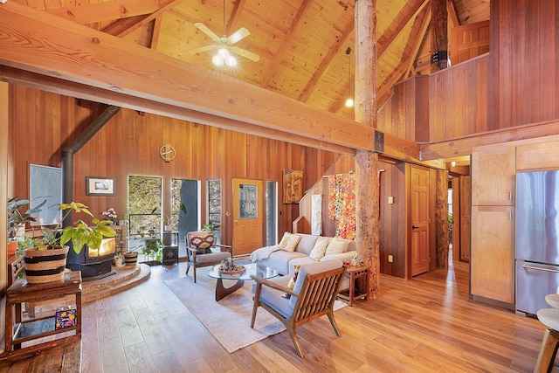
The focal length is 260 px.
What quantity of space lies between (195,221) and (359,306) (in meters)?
5.87

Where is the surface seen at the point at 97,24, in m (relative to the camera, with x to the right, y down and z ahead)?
(-3.03, -2.69, 4.33)

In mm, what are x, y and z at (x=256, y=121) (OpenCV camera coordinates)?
(-223, -623, 2508)

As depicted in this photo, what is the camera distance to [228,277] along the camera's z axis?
371 centimetres

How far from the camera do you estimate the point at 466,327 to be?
3021 mm

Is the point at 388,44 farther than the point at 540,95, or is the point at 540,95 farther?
the point at 388,44

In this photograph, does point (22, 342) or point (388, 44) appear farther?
point (388, 44)

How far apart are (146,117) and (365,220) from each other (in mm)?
5380

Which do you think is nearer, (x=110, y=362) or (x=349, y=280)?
(x=110, y=362)

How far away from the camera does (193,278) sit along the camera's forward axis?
4738mm

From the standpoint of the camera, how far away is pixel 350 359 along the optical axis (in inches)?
94.0

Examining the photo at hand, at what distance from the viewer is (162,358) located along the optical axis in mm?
2385

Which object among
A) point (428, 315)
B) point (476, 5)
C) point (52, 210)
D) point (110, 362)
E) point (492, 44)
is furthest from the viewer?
point (476, 5)

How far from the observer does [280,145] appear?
8.16 meters

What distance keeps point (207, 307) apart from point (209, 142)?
15.1ft

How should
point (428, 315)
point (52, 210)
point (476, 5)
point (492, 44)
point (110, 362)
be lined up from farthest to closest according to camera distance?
1. point (476, 5)
2. point (52, 210)
3. point (492, 44)
4. point (428, 315)
5. point (110, 362)

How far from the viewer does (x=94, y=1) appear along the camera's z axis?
3.63 metres

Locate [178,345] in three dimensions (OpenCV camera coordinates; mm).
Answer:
(-1006, 1585, 2594)

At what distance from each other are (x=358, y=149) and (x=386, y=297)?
2258 mm

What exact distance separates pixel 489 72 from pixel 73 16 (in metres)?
6.03

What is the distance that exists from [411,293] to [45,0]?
21.0ft

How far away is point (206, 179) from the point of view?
7.00 meters

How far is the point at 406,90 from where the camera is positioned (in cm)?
488
